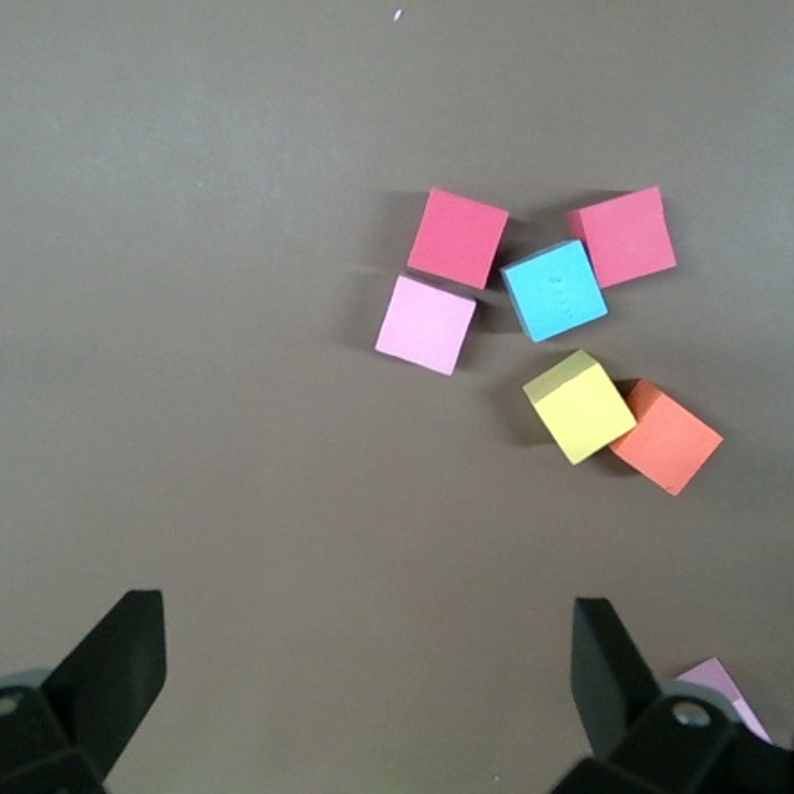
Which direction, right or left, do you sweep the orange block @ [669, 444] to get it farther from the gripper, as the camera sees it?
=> right
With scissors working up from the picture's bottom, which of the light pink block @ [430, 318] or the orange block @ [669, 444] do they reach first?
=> the orange block
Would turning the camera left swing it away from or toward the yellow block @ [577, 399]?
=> away from
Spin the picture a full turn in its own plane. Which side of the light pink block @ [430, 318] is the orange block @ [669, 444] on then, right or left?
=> right
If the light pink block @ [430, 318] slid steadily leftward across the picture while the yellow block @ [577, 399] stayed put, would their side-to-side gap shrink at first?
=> no
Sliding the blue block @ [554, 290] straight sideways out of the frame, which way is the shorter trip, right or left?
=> right
